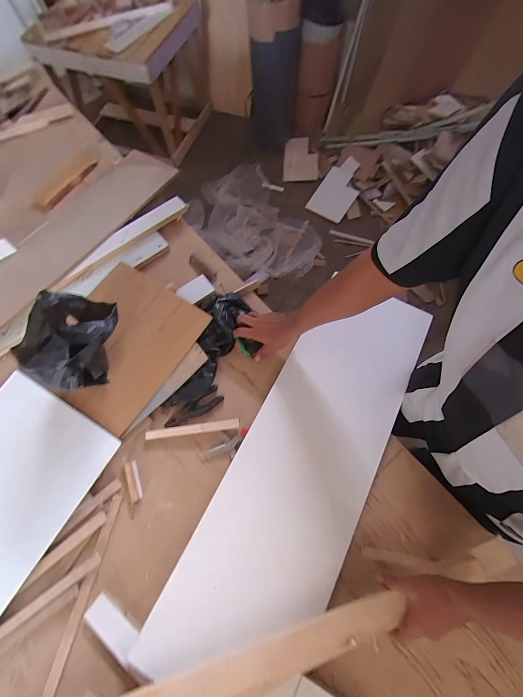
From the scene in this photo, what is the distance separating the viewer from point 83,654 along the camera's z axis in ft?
1.74

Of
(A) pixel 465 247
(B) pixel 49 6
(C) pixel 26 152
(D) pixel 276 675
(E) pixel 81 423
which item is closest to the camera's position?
(A) pixel 465 247

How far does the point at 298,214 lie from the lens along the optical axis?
1.79 m

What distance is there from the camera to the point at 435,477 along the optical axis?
60.8cm

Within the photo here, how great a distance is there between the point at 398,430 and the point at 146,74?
6.300 feet

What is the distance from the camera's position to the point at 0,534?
0.63 metres

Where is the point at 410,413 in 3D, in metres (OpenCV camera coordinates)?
(0.338, 0.147, 0.648)

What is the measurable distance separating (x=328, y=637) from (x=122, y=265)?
2.979 feet

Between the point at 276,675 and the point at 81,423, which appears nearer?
the point at 276,675

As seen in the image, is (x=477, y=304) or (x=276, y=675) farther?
(x=276, y=675)

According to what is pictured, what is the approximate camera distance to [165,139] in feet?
6.86

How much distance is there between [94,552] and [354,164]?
6.930ft

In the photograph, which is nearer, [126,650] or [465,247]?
[465,247]

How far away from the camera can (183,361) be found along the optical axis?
696mm

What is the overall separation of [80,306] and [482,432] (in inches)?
27.18

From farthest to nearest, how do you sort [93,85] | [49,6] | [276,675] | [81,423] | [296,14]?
[93,85] → [49,6] → [296,14] → [81,423] → [276,675]

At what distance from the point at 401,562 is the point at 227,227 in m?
1.77

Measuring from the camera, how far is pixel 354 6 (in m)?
1.40

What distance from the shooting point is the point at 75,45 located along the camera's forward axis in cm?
134.3

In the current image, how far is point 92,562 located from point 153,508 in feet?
0.46

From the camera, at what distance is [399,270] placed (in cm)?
41.1

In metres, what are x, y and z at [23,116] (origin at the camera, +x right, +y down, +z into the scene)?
(-0.794, -0.776, 0.954)

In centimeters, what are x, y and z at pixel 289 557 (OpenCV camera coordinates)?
(5.4, 39.8, 54.5)
